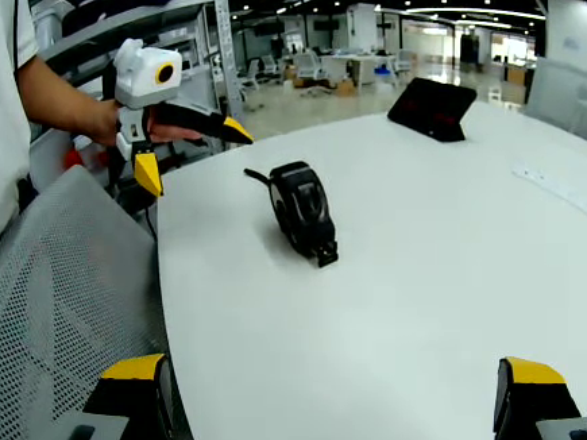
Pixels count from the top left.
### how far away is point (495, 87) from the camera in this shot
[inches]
~139.5 in

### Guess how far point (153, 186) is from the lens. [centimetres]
~27.0 cm

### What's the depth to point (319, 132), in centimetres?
~64.6 cm

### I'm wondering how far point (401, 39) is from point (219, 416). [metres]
~6.184 m

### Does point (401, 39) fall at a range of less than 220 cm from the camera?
no

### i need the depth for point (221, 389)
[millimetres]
~190 mm

